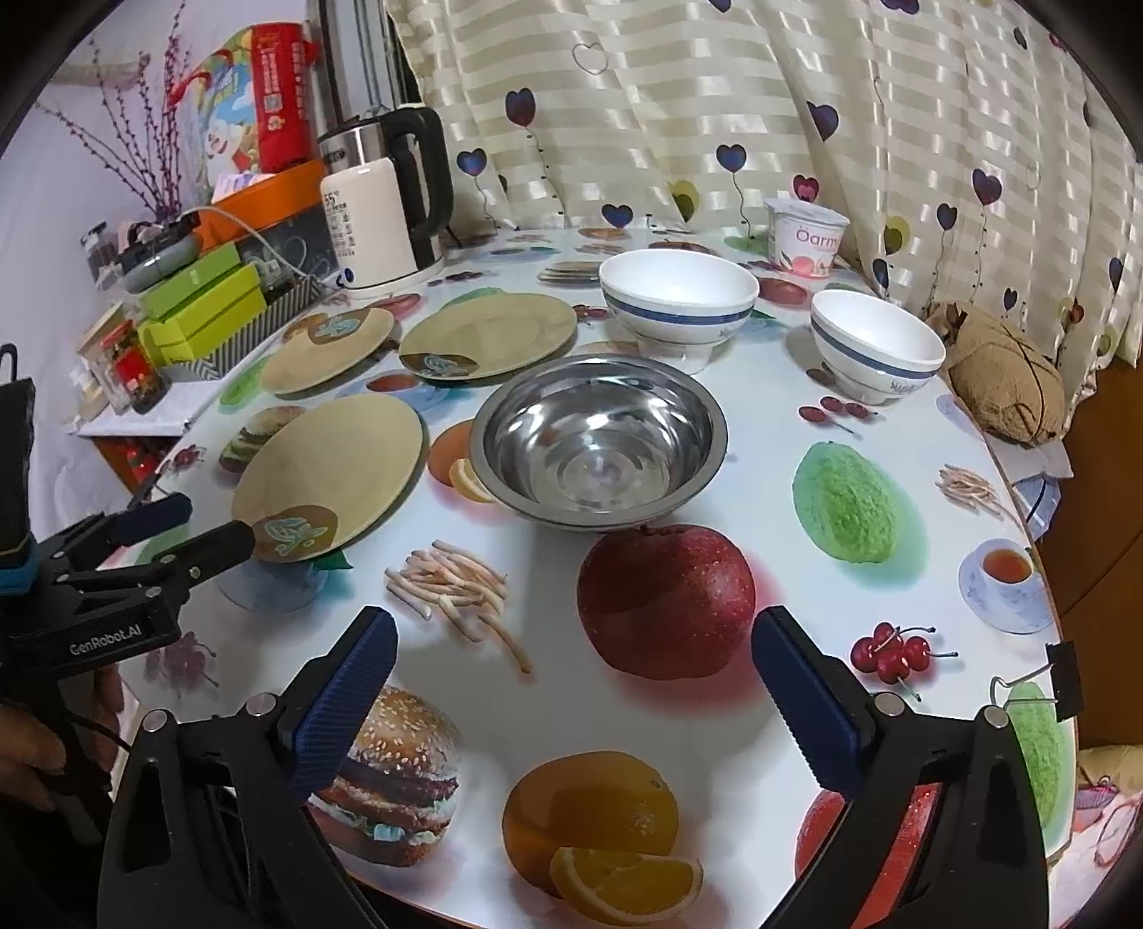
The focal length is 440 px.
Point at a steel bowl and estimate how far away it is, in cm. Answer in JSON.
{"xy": [601, 444], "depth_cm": 25.5}
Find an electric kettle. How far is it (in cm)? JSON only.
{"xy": [383, 208], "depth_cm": 41.5}
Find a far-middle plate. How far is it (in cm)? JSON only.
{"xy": [490, 336], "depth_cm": 35.5}
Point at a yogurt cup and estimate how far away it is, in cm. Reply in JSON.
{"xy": [808, 236], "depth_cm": 41.1}
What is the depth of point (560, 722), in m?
0.159
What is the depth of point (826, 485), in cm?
22.7
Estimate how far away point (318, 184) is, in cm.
49.1
